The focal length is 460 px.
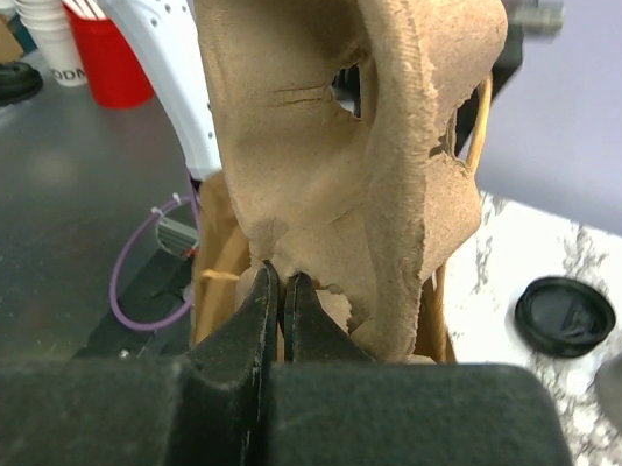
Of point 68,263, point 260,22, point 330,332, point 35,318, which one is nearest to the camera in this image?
point 330,332

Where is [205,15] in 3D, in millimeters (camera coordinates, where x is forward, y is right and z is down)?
(130, -31, -63)

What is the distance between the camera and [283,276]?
13.9 centimetres

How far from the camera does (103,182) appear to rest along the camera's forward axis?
64.0cm

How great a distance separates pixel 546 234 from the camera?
64.5 centimetres

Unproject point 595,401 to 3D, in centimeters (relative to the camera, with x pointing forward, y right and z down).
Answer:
(50.0, 31.0, 18.3)

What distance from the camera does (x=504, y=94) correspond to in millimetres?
611

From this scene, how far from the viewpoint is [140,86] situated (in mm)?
733

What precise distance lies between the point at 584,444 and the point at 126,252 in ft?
1.820

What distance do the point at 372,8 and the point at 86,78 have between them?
827 mm

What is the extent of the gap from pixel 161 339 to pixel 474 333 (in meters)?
0.360

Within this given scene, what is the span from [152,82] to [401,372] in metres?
0.449

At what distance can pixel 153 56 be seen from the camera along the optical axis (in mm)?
401

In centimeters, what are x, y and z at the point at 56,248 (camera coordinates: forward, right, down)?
(56.6, -31.9, 2.0)

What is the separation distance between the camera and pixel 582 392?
0.506 meters

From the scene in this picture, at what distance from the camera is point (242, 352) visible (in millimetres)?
84

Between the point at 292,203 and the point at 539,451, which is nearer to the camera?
the point at 539,451

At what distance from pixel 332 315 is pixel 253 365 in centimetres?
5.5

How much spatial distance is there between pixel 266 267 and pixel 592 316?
1.641ft

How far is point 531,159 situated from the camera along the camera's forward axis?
0.663 meters

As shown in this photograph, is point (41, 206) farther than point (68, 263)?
Yes

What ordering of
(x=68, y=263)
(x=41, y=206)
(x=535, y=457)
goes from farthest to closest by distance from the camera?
(x=41, y=206), (x=68, y=263), (x=535, y=457)

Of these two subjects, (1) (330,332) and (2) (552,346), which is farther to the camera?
(2) (552,346)
